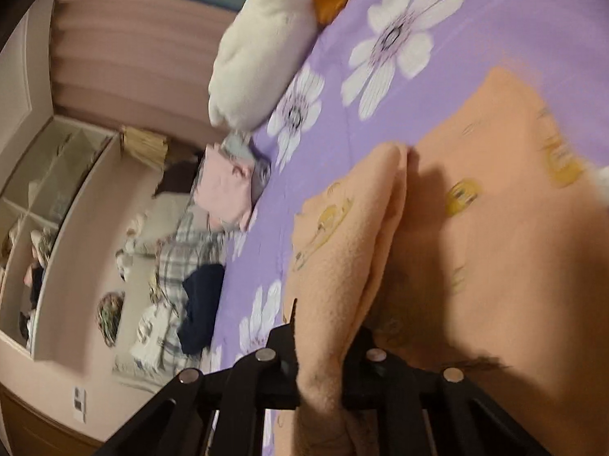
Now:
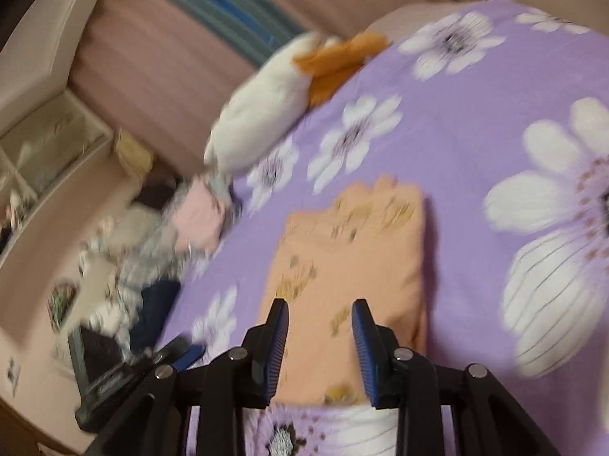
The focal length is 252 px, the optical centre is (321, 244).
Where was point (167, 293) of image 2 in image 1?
[210, 280]
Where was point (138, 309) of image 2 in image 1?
[183, 303]
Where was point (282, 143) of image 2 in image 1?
[298, 75]
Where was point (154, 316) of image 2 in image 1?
[201, 311]
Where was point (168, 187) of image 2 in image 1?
[191, 165]
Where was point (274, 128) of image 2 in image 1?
[283, 58]
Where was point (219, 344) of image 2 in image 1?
hidden
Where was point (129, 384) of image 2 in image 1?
moved
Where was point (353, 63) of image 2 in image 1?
out of view
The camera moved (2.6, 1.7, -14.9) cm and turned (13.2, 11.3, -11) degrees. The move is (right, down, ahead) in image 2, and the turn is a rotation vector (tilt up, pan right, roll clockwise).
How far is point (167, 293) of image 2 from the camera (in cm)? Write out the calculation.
Match in image 1: (210, 280)
Lens distortion: too large to triangulate
Depth: about 79.3 cm
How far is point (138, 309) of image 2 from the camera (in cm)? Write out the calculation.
Match in image 1: (183, 303)
Lens distortion: too large to triangulate
Depth: about 85.1 cm
